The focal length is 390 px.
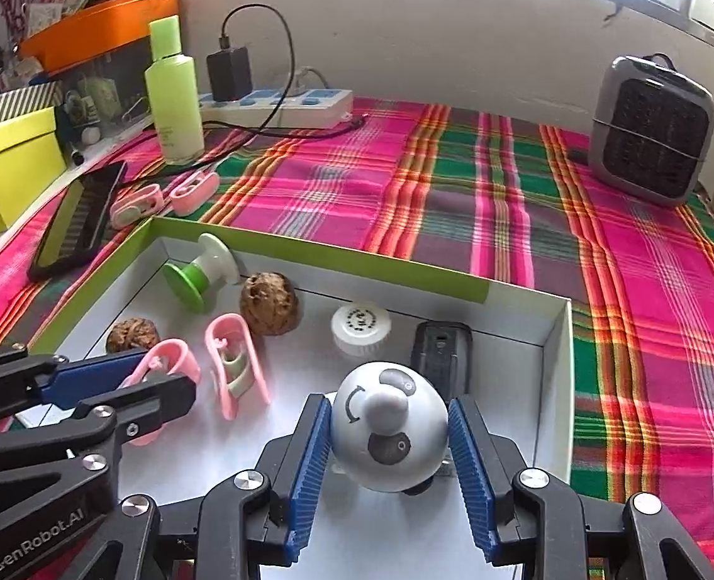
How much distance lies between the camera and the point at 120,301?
205 mm

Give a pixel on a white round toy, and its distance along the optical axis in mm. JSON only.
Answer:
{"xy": [389, 431], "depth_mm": 104}

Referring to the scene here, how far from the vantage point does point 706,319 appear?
0.607 feet

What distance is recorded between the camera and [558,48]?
40.5cm

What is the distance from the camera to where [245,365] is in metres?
0.166

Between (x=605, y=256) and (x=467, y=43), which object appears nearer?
(x=605, y=256)

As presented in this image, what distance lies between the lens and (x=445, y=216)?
262 millimetres

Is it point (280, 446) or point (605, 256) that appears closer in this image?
point (280, 446)

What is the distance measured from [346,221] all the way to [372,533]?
0.636 ft

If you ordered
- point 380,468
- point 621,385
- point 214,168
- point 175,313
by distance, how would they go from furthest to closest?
point 214,168, point 175,313, point 621,385, point 380,468

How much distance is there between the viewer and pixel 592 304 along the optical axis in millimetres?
200

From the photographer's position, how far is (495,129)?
1.299 feet

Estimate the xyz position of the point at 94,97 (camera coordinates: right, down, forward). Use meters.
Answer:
(-0.406, -0.296, 0.436)

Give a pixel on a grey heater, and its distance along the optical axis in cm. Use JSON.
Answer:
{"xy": [650, 129], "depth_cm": 24.9}

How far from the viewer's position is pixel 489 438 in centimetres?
9.1

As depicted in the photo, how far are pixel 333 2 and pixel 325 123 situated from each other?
0.254 m

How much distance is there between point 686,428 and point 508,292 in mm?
124

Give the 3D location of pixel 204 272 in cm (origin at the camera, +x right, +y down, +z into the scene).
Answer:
(-8.1, -1.0, 19.5)

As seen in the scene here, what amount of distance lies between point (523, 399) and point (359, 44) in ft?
1.757
